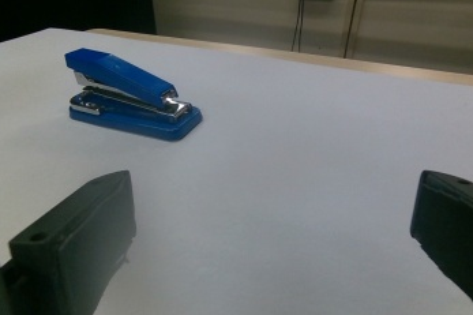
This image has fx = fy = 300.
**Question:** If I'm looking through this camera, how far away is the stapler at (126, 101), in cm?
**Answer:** Roughly 27.4 cm.

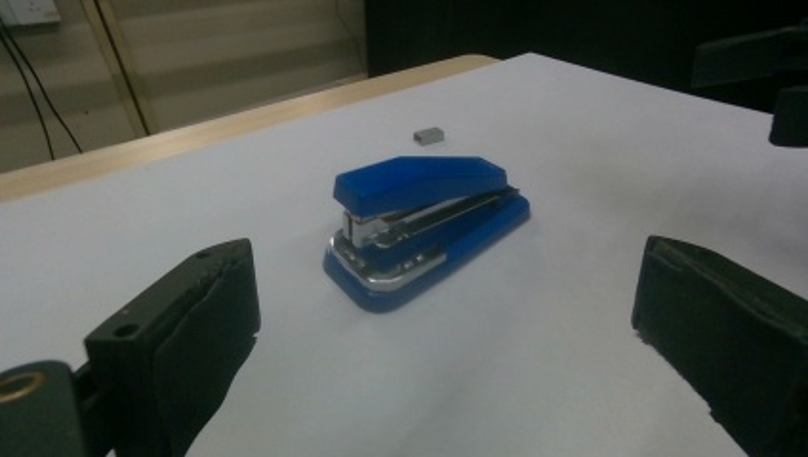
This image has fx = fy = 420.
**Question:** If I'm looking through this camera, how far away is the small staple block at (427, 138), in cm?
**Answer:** Roughly 35.3 cm.

